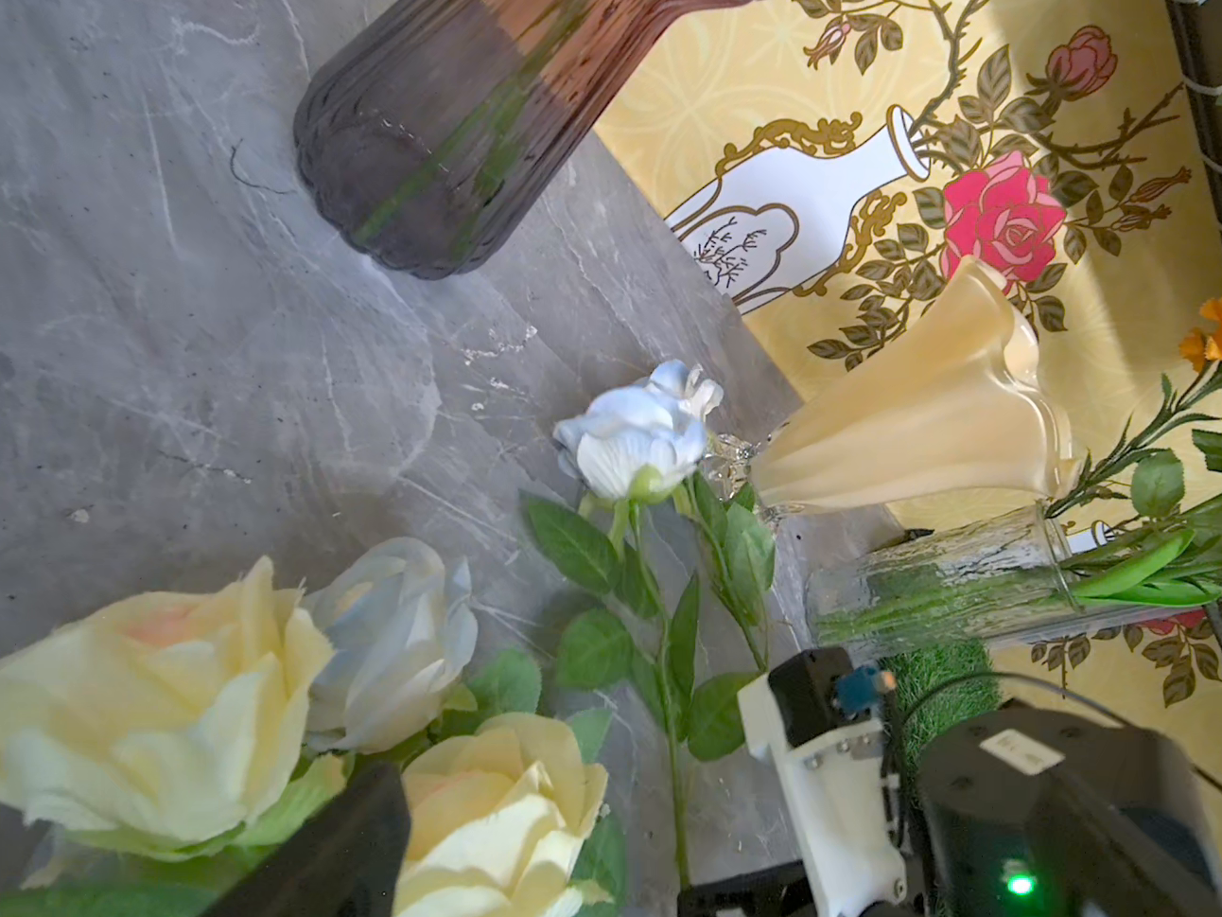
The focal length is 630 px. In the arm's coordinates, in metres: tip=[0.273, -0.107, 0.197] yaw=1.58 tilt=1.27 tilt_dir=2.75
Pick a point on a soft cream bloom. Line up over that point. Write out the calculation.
Soft cream bloom: pixel (131, 730)
Spot straight below the gripper: (221, 861)
Offset right in the image ≈ -0.051 m
Offset up in the image ≈ 0.016 m
Image right, in the arm's axes = (cos(yaw), sin(yaw)) = (cos(1.58), sin(1.58)) = (-0.009, 1.000)
Image up, in the arm's axes = (-sin(yaw), cos(yaw)) = (-1.000, -0.009)
Move = offset right × image right + offset up × image up = -0.051 × (-0.009, 1.000) + 0.016 × (-1.000, -0.009) = (-0.016, -0.051) m
Target = tip + move = (0.273, -0.107) + (-0.016, -0.051) = (0.257, -0.158) m
Distance to move = √((-0.016)² + (-0.051)²) = 0.053 m
Lined up before moving (within 0.02 m)? 0.053 ≥ 0.02, so no
